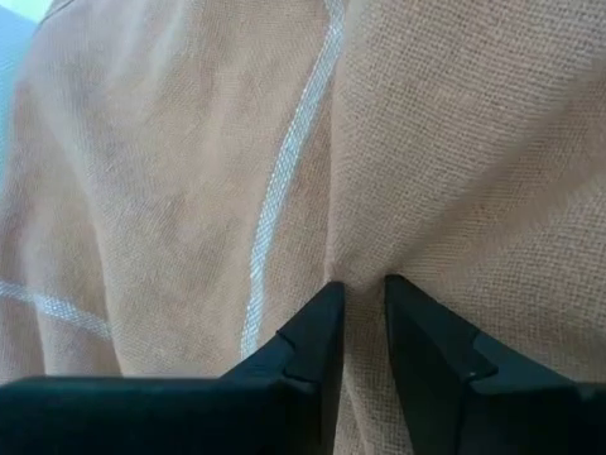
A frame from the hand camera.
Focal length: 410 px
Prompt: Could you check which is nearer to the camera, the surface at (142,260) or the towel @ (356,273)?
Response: towel @ (356,273)

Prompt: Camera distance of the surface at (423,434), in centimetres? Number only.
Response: 7.8

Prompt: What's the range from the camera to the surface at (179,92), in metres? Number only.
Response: 0.143

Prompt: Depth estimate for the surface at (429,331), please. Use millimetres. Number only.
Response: 75

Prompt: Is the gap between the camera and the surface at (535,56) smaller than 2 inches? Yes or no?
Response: no

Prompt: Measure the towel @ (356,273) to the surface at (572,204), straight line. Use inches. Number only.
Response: 2.0

